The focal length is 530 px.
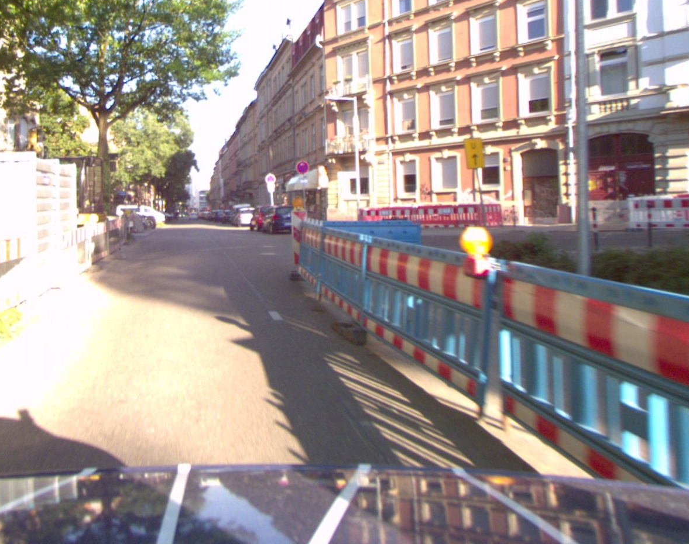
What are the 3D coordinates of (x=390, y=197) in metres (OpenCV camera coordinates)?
(2.28, -4.33, 32.69)

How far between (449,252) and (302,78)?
29291 mm

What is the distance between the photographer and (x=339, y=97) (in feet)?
108

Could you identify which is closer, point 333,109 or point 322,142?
point 333,109

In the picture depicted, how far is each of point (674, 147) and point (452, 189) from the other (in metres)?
8.83

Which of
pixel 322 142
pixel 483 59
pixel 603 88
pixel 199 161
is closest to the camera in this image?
pixel 603 88

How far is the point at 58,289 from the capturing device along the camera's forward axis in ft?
26.8

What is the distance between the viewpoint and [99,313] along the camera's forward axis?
7374 mm

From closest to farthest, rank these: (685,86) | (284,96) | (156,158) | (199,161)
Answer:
(685,86)
(284,96)
(156,158)
(199,161)

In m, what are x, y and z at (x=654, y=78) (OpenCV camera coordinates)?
(11.72, -7.88, 25.01)

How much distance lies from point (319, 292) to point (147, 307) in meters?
2.61

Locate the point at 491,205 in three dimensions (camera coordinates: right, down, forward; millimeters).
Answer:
(6034, -3068, 26494)

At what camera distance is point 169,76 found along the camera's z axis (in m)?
16.9

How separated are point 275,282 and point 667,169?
67.0 ft

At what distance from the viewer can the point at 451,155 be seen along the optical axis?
1196 inches

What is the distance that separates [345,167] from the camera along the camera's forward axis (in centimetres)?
3437

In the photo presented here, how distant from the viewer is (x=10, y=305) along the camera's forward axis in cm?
661

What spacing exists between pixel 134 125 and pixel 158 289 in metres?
50.6

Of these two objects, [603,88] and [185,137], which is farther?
[185,137]

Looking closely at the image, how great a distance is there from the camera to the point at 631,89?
25567 millimetres

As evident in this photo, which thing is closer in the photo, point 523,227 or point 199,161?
point 523,227

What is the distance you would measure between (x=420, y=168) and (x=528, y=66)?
7.08m

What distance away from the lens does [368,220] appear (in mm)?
28917
